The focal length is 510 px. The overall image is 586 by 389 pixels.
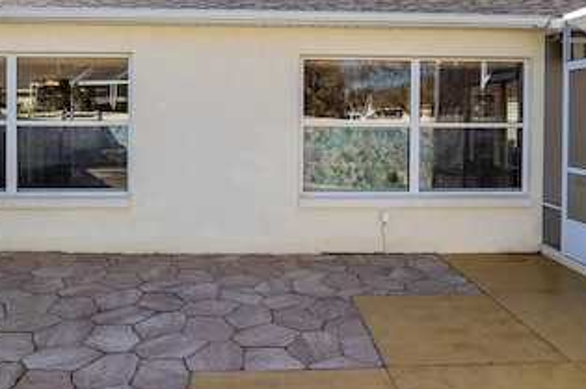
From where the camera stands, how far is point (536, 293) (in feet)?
19.7

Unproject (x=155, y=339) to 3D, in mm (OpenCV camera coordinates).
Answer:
(-1207, 1237, 4644)

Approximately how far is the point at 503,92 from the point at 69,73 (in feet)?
20.3

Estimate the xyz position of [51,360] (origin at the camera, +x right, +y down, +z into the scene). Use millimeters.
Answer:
(-1922, 1283, 4221)

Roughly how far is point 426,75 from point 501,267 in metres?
2.79

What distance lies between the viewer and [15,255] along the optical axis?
22.9ft

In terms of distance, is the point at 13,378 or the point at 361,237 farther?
the point at 361,237

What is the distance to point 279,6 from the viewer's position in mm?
6756

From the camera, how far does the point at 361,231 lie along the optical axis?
7.37 m

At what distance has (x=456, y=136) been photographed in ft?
24.1

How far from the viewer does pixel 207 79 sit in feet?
22.5

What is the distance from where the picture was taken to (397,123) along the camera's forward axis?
7.26 m

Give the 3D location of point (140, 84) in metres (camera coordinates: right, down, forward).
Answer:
(-2.10, -1.53, 6.82)

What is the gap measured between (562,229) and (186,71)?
5.56m

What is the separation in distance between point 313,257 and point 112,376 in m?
3.64

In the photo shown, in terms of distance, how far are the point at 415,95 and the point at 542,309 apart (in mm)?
3207

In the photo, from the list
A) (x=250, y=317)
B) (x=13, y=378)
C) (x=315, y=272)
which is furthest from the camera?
(x=315, y=272)

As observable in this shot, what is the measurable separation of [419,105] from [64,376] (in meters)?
5.48

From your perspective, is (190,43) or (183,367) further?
(190,43)

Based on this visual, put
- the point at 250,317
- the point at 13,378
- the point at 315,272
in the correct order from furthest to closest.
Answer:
the point at 315,272 > the point at 250,317 > the point at 13,378

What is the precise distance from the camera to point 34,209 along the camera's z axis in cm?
704

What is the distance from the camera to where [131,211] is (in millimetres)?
7109

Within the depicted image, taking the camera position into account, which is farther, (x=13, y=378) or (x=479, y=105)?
(x=479, y=105)
